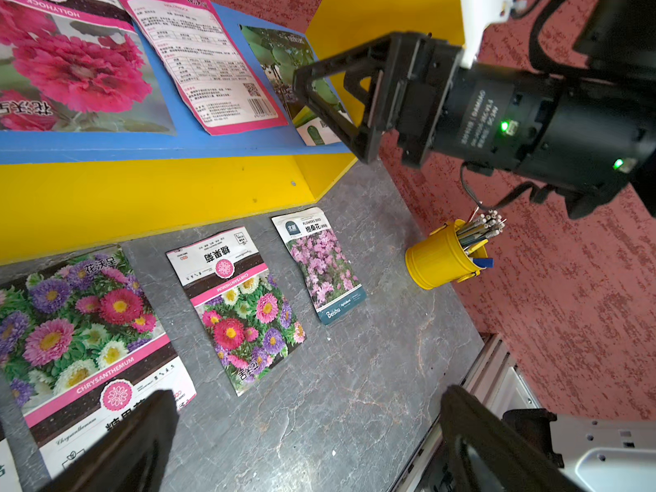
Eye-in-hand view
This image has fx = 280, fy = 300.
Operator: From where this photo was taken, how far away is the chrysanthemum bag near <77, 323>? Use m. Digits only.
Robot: 0.238
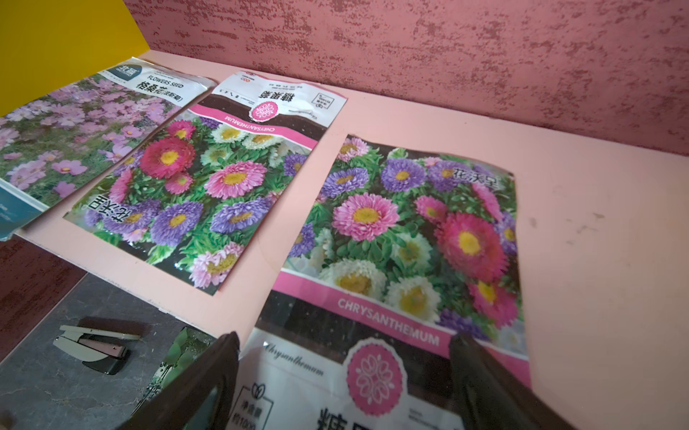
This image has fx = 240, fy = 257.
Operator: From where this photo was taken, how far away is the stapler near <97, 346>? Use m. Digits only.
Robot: 0.453
